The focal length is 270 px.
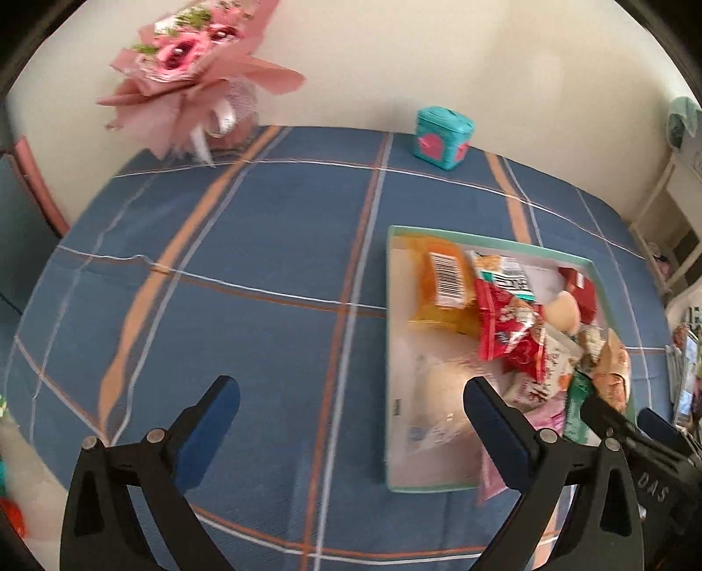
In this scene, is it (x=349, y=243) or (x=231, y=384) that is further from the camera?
(x=349, y=243)

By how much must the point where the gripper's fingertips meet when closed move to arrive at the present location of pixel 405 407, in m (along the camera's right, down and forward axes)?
(0.037, 0.036, 0.037)

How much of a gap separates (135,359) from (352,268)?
0.814ft

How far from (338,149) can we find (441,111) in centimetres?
18.0

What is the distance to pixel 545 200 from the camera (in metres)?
0.353

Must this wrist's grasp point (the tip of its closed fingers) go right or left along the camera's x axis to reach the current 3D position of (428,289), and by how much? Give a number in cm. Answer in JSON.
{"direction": "right", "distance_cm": 6.2}

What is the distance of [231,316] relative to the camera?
0.238 metres

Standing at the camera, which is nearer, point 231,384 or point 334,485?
point 231,384

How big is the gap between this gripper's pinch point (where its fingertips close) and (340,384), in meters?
0.085

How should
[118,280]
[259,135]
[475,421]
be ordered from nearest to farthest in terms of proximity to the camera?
[475,421]
[118,280]
[259,135]

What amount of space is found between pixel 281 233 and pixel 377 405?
20.7 centimetres

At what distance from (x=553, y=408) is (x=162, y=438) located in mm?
238

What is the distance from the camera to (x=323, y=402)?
201 mm

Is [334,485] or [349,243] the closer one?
[334,485]

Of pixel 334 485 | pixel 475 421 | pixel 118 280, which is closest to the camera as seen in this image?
pixel 475 421

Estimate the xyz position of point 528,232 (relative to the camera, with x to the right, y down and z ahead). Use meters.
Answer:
(0.248, -0.096, 0.306)

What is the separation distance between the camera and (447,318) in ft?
0.659

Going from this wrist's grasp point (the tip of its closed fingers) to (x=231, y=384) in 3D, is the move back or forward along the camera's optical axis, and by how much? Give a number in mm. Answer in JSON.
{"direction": "back", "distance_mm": 34}

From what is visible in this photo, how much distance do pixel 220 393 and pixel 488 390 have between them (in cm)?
10.3

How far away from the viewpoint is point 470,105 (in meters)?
0.364

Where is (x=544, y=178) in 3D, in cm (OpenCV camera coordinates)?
(39.8, -25.2, 40.1)

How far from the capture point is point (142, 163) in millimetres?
428

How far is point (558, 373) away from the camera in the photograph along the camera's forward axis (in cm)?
18.0

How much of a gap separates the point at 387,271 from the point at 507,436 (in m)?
0.179

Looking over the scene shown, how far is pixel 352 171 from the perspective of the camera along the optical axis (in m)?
0.350

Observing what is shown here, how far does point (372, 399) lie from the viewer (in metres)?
0.203

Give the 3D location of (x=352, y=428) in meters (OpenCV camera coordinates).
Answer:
(0.002, 0.097, 0.191)
